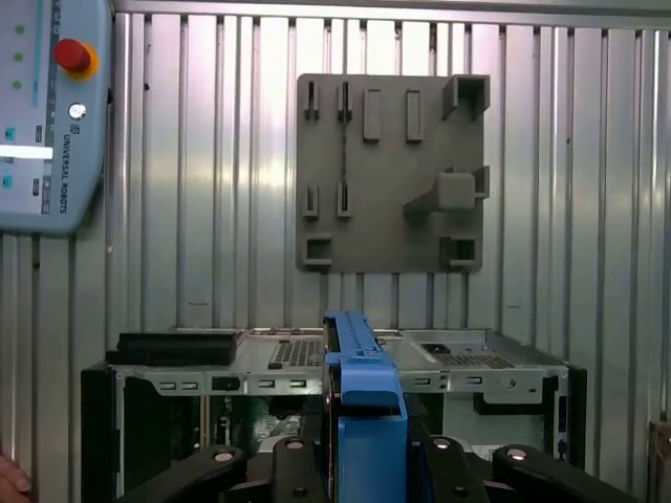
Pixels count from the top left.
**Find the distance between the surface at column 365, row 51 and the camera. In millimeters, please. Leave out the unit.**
470

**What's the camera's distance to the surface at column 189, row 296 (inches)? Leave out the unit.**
18.2

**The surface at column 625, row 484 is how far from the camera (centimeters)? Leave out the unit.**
48.0

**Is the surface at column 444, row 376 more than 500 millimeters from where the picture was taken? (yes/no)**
no

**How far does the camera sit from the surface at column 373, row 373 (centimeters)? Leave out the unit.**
13.7

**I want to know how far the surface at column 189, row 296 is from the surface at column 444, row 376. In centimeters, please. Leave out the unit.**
29.3

